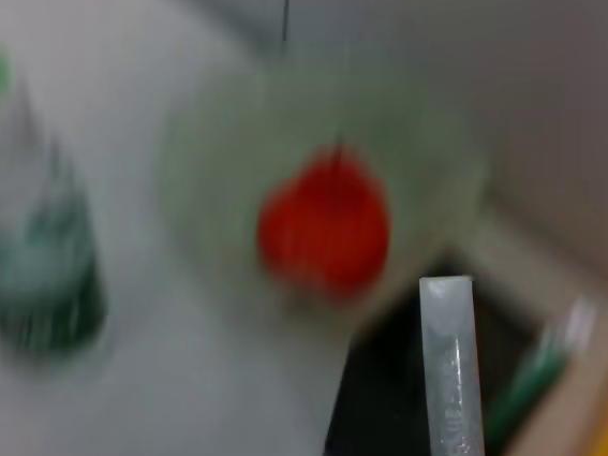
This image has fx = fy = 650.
What distance separates the point at (144, 381) from the camera? Close to 0.368 m.
Say the depth of the point at (447, 28). It's roughly 0.461 m from the lens.
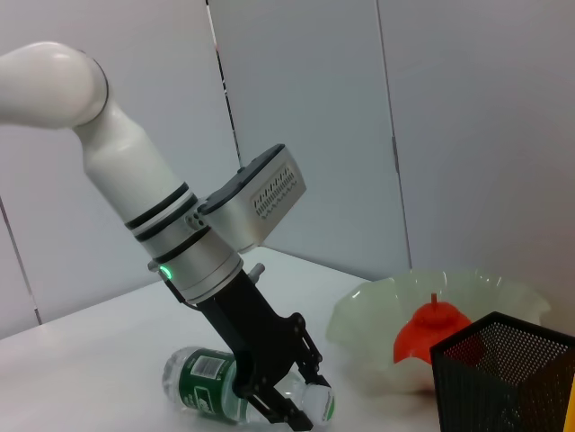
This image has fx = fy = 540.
What distance separates the point at (419, 187) from the camera? Close to 0.689 m.
Say the depth of the point at (128, 135). It's roughly 0.404 m from the lens.
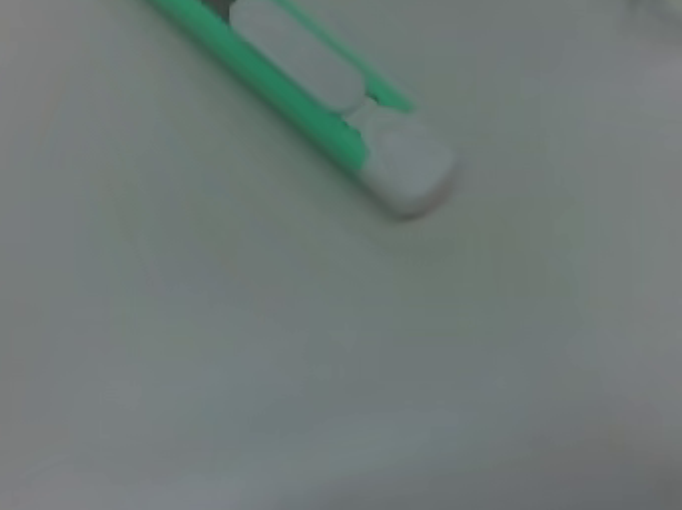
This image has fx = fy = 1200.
What distance separates the point at (599, 184) from the camera? Close to 0.220 m.
Say the depth of the point at (647, 66). It's roughly 0.227 m from the lens.
